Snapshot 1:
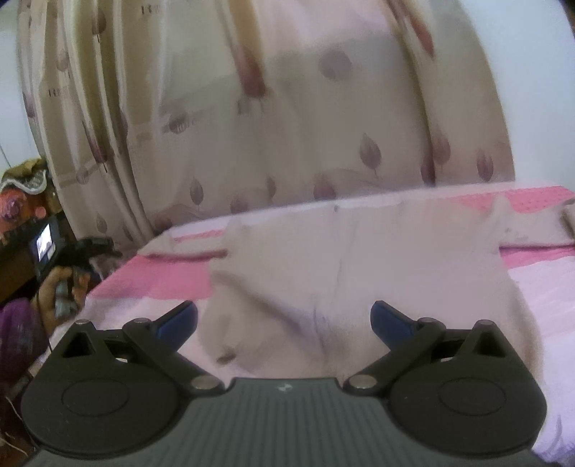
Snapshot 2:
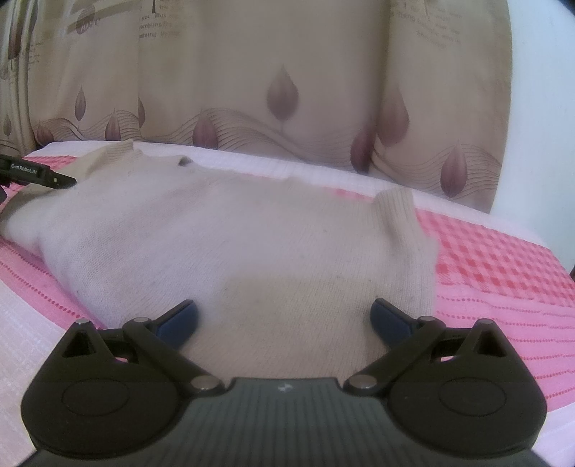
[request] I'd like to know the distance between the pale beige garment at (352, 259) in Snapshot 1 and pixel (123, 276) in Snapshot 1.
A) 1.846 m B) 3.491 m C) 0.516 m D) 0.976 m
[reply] C
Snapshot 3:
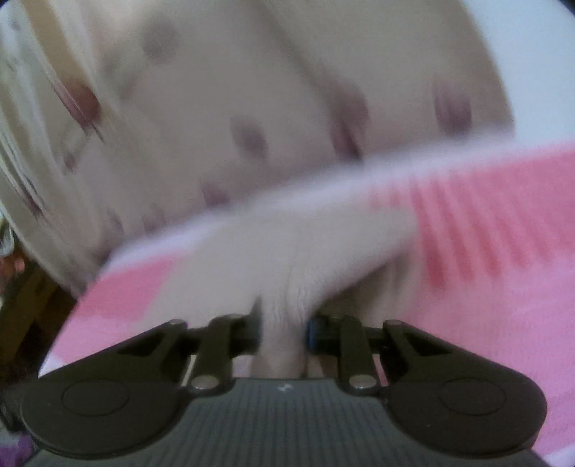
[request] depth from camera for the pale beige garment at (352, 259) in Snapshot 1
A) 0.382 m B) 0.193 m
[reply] A
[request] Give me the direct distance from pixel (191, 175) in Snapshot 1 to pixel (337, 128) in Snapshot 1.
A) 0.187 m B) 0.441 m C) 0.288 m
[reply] B
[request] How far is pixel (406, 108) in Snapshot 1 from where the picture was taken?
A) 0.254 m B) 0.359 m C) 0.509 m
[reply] C
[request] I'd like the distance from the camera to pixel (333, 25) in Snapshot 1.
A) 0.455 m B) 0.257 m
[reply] A
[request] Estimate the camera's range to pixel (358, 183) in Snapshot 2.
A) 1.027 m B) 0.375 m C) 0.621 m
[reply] B
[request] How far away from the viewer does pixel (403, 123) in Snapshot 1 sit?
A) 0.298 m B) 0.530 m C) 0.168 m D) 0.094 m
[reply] B
